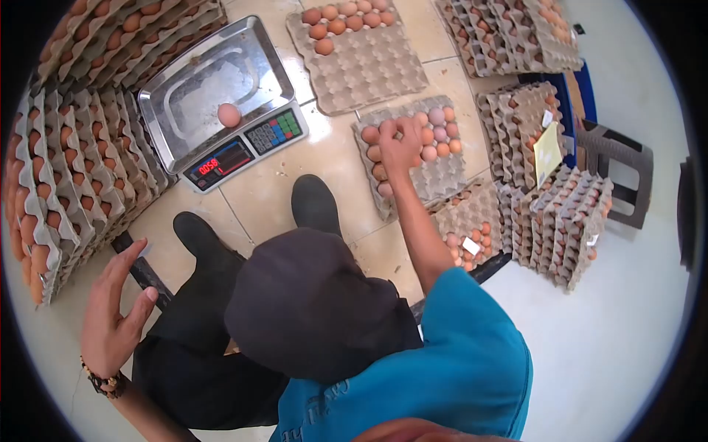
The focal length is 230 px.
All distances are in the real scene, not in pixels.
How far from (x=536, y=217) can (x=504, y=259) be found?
0.980 feet

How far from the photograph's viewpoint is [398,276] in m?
0.75

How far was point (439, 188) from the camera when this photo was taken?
63.8cm

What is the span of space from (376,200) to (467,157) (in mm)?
354

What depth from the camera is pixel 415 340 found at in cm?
29.9

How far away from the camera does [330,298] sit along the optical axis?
0.17 metres

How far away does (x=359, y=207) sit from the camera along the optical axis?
62.5 cm

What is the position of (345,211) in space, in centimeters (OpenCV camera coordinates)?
(-1.1, -0.7, 61.7)

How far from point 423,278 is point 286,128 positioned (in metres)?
0.43

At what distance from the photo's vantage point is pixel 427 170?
630 mm

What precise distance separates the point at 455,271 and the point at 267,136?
0.46 meters

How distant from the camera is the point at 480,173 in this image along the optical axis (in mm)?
680

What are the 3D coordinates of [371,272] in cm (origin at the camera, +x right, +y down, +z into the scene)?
(7.2, 18.5, 70.2)

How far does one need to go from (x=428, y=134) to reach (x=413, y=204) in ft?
0.74

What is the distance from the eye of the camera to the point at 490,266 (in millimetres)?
780

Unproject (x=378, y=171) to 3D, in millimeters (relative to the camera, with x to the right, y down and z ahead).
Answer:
(73, -105, 553)

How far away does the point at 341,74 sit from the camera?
18.67 inches
